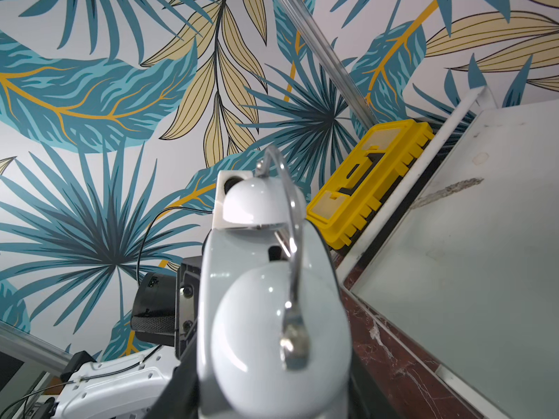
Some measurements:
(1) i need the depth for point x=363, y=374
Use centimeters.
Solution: In this image, the depth of point x=363, y=374 is roughly 7.1 centimetres.
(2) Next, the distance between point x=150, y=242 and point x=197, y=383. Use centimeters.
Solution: Taking depth into account, point x=150, y=242 and point x=197, y=383 are 60.3 centimetres apart.
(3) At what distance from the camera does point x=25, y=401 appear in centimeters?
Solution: From where the picture was taken, point x=25, y=401 is about 58.9 centimetres away.
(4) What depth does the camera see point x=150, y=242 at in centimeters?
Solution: Along the camera's viewing axis, point x=150, y=242 is 58.8 centimetres out.
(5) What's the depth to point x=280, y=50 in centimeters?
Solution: The picture puts point x=280, y=50 at a depth of 63.5 centimetres.
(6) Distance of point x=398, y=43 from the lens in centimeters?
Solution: Point x=398, y=43 has a depth from the camera of 53.6 centimetres.
